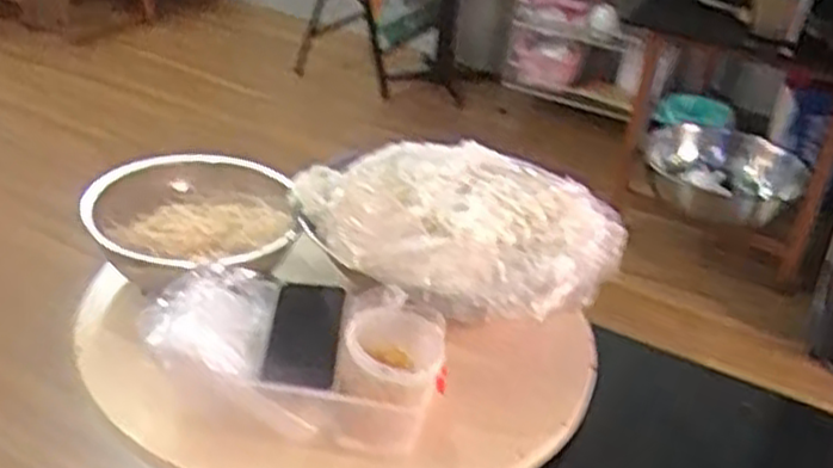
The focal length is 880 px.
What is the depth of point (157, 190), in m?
0.985
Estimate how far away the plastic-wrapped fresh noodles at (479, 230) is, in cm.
101.1
